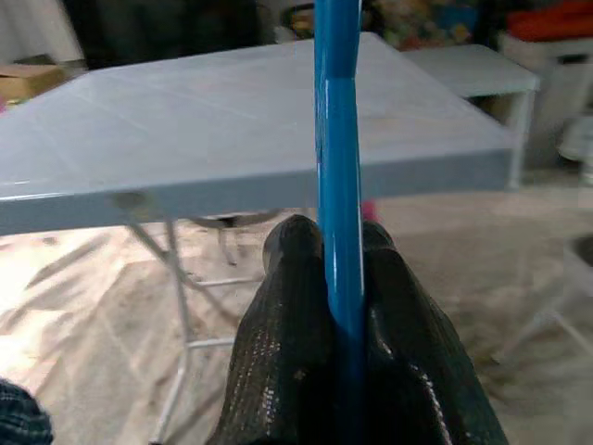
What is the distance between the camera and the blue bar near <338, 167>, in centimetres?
7.2

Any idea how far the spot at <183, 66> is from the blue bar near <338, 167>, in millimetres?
904

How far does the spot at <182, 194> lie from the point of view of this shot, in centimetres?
35.3

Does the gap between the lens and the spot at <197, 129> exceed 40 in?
Nope.

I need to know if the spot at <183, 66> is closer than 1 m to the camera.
Yep.

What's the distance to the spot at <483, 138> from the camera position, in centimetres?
36.8

